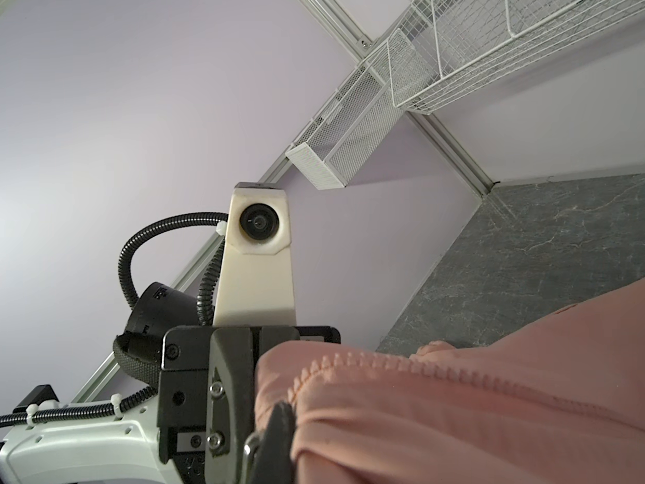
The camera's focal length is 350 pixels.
Let me know whether point column 255, row 64 is farther from the camera than 0.3 meters. Yes or no? -> yes
Could you work out the distance between point column 330, row 155 and point column 83, row 416? Use a full sentence. -> Point column 330, row 155 and point column 83, row 416 sit about 0.466 meters from each other.
How far is point column 83, row 416 from where the picture was taken? Use a full sentence. -> The estimated depth of point column 83, row 416 from the camera is 0.299 meters.
What's the depth of point column 231, row 17 in this frame? Use a full sentence. -> The estimated depth of point column 231, row 17 from the camera is 0.681 meters.
Let me know the depth of point column 330, row 155. Use a full sentence. -> The distance between the lens and point column 330, row 155 is 0.594 meters.
Checking: how far is point column 319, row 350 from my camera right now? Use a full sentence. -> In camera coordinates, point column 319, row 350 has a depth of 0.115 meters.
Point column 473, row 271 — depth? Use a full sentence. -> Relative to the camera, point column 473, row 271 sits at a depth of 0.677 meters.
